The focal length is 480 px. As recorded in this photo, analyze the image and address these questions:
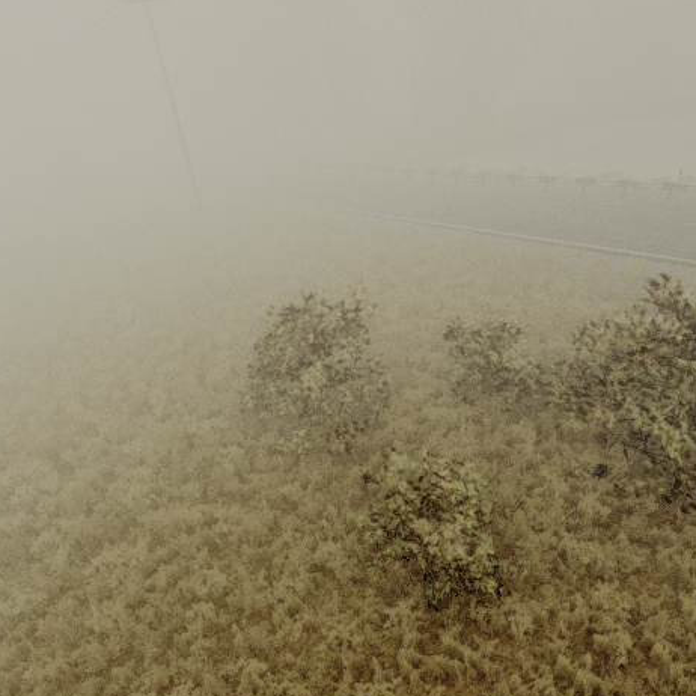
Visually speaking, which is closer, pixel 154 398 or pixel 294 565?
pixel 294 565

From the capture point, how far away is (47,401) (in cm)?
1286

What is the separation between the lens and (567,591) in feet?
24.1

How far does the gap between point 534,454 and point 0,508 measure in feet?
36.8

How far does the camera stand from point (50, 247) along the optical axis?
2874 cm

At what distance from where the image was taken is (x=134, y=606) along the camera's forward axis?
7.67 meters

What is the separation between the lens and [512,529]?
314 inches

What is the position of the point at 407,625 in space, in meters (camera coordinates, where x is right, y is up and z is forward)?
(0.86, -4.05, 6.82)

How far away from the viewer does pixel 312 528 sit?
343 inches

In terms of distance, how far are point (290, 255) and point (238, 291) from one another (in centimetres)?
375

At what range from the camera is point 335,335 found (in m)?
11.1

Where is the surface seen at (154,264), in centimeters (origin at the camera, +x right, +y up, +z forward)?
(-995, 424, 2450)

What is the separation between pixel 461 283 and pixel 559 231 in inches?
243

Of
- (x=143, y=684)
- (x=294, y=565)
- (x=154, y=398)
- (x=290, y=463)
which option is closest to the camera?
(x=143, y=684)

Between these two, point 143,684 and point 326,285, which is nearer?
point 143,684

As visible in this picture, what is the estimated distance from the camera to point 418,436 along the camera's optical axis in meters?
10.4

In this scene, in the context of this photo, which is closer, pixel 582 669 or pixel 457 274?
pixel 582 669

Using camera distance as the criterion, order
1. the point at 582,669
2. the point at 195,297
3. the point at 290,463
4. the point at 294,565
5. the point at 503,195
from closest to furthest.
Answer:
the point at 582,669, the point at 294,565, the point at 290,463, the point at 195,297, the point at 503,195

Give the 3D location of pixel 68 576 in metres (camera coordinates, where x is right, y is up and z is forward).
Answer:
(-4.82, -3.94, 7.82)

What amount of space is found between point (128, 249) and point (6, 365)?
42.1 feet
